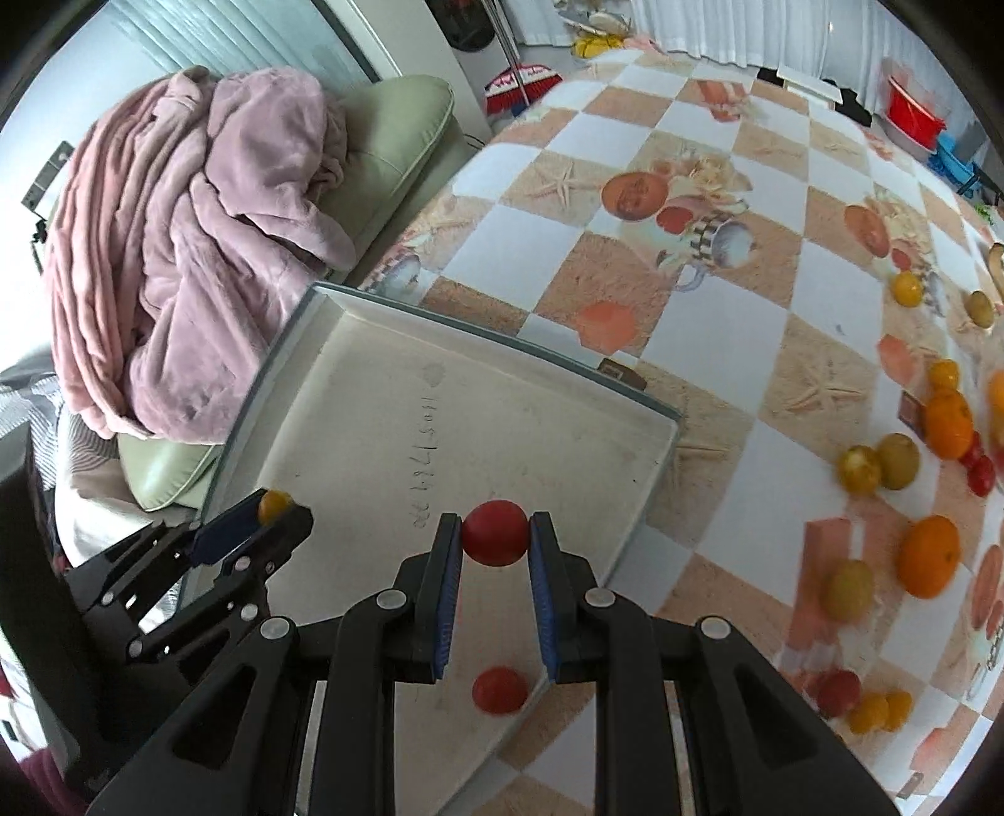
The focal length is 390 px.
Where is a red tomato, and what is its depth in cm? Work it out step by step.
Pixel: (496, 528)
Opposite edges: (495, 499), (495, 566)
Apparent span = 566 - 499 = 67 px
Actual span ≈ 2.1 cm
Distance from the camera = focal length × actual span / apparent span = 390 × 2.1 / 67 = 12.2 cm
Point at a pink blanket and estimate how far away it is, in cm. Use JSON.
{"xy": [238, 160], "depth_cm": 31.9}
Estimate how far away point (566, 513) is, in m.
0.16
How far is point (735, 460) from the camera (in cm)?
14.4
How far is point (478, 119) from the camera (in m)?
1.03
